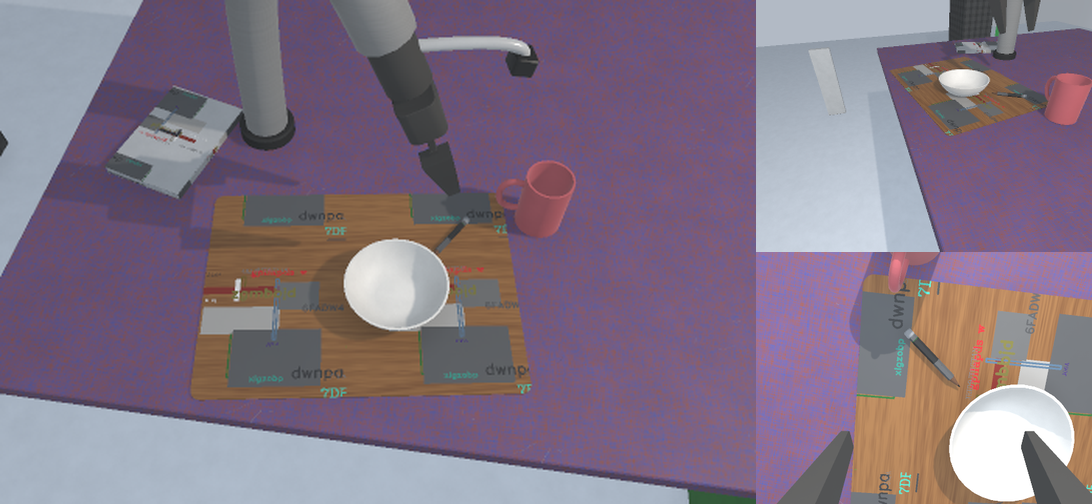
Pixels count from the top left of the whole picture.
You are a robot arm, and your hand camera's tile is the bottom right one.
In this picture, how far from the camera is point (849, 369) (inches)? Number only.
12.3
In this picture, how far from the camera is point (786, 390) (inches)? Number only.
12.4
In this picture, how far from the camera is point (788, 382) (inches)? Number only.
12.3
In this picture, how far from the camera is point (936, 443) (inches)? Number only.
13.2
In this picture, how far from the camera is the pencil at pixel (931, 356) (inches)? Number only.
11.8
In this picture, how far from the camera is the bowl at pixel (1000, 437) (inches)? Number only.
13.1
